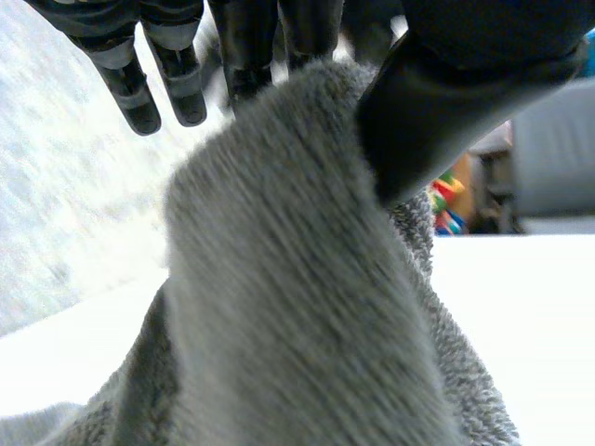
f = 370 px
Looking through the camera, the spot at x=58, y=321 is about 610 mm away.
The distance of the spot at x=49, y=215 from the spot at x=65, y=111 is about 188 mm.
The distance from the camera to the spot at x=6, y=295 comes out to 573 mm.
The camera is separated from the spot at x=65, y=111 by 648 mm.
Along the camera's viewing axis, the spot at x=30, y=86 is 605 mm out.
Along the camera's viewing axis, the spot at x=35, y=295 is 605 mm out.
The range from the camera to the spot at x=24, y=315 is 591 mm.
